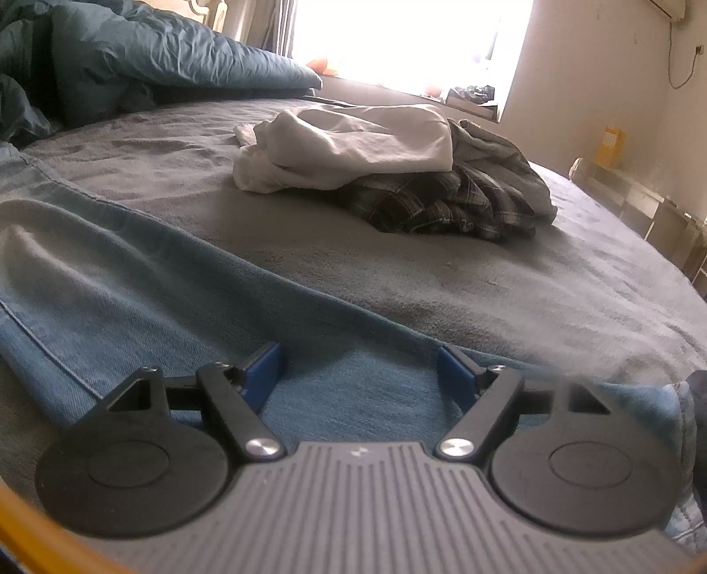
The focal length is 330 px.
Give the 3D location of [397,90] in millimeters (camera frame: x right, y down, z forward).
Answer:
(266, -1302, 2013)

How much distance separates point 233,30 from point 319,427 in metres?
2.12

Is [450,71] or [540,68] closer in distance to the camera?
[540,68]

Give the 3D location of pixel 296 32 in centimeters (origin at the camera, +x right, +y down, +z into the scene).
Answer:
(-40.1, -159.4, 167.3)

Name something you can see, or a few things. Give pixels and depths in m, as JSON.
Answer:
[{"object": "yellow box", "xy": [610, 146], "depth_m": 1.539}]

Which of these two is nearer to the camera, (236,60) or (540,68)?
(236,60)

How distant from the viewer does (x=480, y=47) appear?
1914 mm

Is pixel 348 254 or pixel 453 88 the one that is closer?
pixel 348 254

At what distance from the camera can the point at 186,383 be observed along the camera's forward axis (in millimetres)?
85

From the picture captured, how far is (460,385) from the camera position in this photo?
11.2 centimetres

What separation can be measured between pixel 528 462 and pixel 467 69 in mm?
2655

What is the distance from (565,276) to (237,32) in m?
2.10

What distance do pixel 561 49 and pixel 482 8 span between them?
74.3 cm

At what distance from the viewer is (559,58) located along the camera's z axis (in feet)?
4.87

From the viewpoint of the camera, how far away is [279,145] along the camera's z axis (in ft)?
0.85

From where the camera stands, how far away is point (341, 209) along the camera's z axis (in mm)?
284

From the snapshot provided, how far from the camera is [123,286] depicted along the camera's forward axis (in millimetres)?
132

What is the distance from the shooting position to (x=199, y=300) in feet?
0.45
